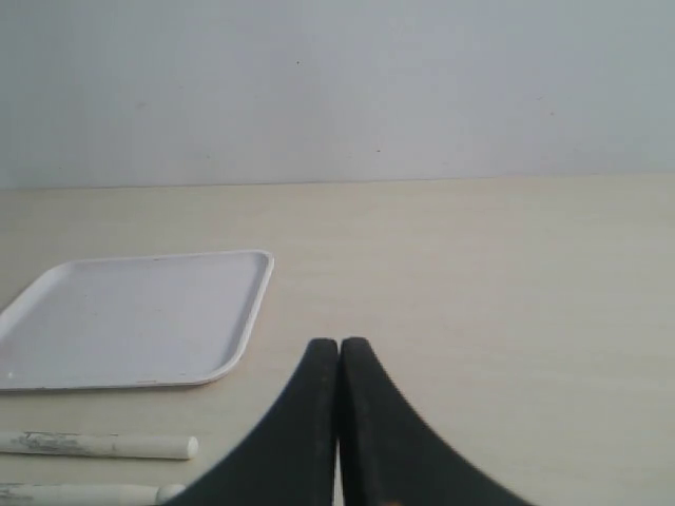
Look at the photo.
the spot at pixel 133,205 distance to camera	72.2cm
the spot at pixel 219,182 vs the spot at pixel 584,313 farther	The spot at pixel 219,182
distance from camera to the spot at pixel 627,168	62.5cm
the spot at pixel 80,318 depth estimate	49.5cm
the spot at pixel 303,229 distance to camera	59.9cm
the spot at pixel 542,258 depth (from camera)	49.0cm
the spot at pixel 133,205 → the spot at pixel 584,313 length	57.6cm
